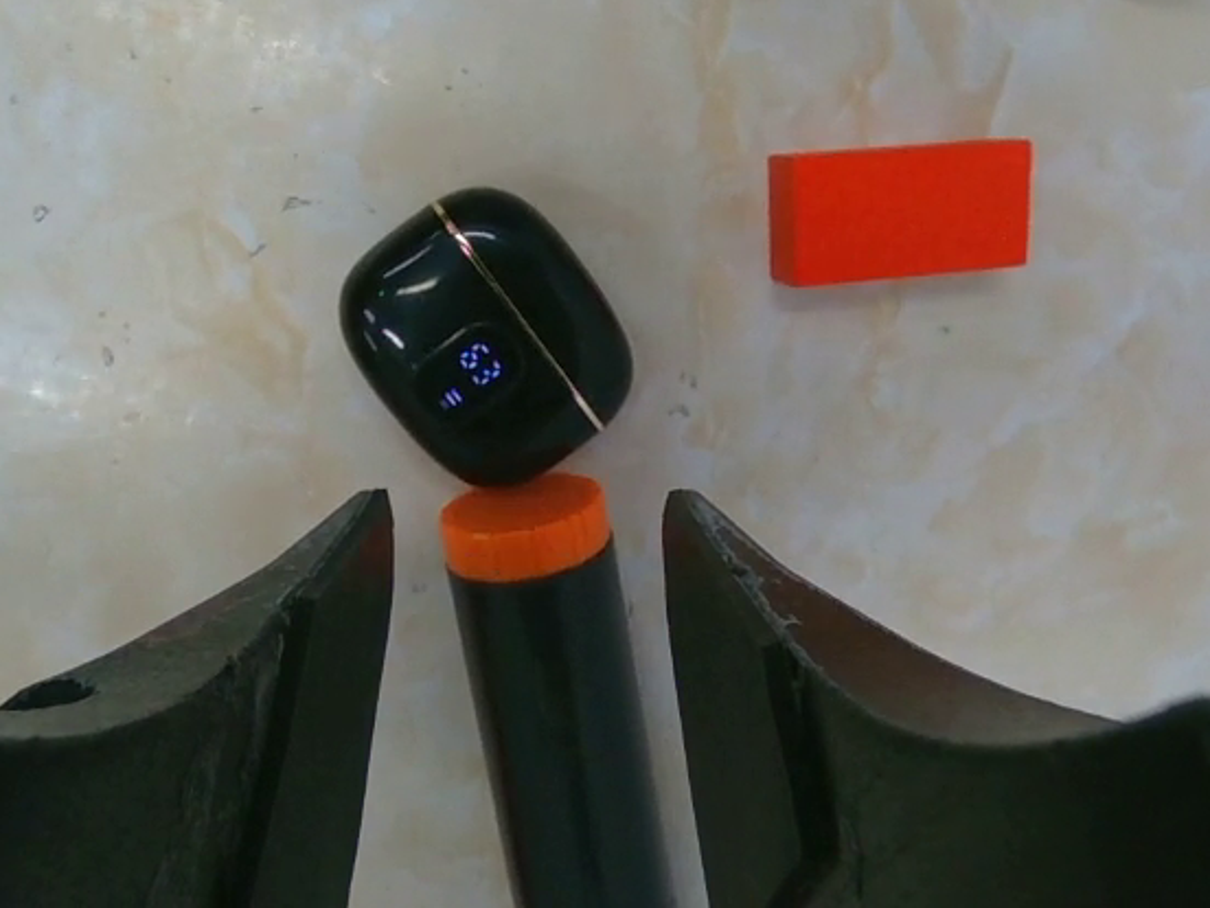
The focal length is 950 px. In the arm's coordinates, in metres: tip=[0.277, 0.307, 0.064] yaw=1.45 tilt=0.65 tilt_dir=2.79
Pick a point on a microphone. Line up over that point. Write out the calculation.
Microphone: pixel (560, 733)
Where the gripper would land: (503, 462)
Gap right in the picture ≈ 0.009 m
Gap up in the picture ≈ -0.052 m
Picture right, in the arm's axes = (cos(yaw), sin(yaw)) = (cos(1.45), sin(1.45)) = (0.121, 0.993)
Picture up, in the arm's axes = (-sin(yaw), cos(yaw)) = (-0.993, 0.121)
Move = gap right × picture right + gap up × picture up = 0.009 × (0.121, 0.993) + (-0.052) × (-0.993, 0.121) = (0.053, 0.003) m
Target = tip + move = (0.277, 0.307) + (0.053, 0.003) = (0.330, 0.310) m
Distance to move = √(0.053² + 0.003²) = 0.053 m
Lined up already (within 0.02 m)? 0.053 ≥ 0.02, so no
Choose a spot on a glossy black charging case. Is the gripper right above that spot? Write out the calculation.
Glossy black charging case: pixel (483, 367)
Where the gripper would land: (503, 462)
Gap right in the picture ≈ -0.004 m
Gap up in the picture ≈ 0.019 m
Picture right, in the arm's axes = (cos(yaw), sin(yaw)) = (cos(1.45), sin(1.45)) = (0.121, 0.993)
Picture up, in the arm's axes = (-sin(yaw), cos(yaw)) = (-0.993, 0.121)
Move = gap right × picture right + gap up × picture up = -0.004 × (0.121, 0.993) + 0.019 × (-0.993, 0.121) = (-0.019, -0.002) m
Target = tip + move = (0.277, 0.307) + (-0.019, -0.002) = (0.258, 0.305) m
Distance to move = √((-0.019)² + (-0.002)²) = 0.019 m
Lined up (within 0.02 m)? 0.019 < 0.02, so yes
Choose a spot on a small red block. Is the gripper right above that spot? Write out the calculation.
Small red block: pixel (897, 211)
Where the gripper would land: (503, 462)
Gap right in the picture ≈ 0.078 m
Gap up in the picture ≈ 0.046 m
Picture right, in the arm's axes = (cos(yaw), sin(yaw)) = (cos(1.45), sin(1.45)) = (0.121, 0.993)
Picture up, in the arm's axes = (-sin(yaw), cos(yaw)) = (-0.993, 0.121)
Move = gap right × picture right + gap up × picture up = 0.078 × (0.121, 0.993) + 0.046 × (-0.993, 0.121) = (-0.036, 0.083) m
Target = tip + move = (0.277, 0.307) + (-0.036, 0.083) = (0.241, 0.390) m
Distance to move = √((-0.036)² + 0.083²) = 0.090 m
Lined up (within 0.02 m)? 0.090 ≥ 0.02, so no
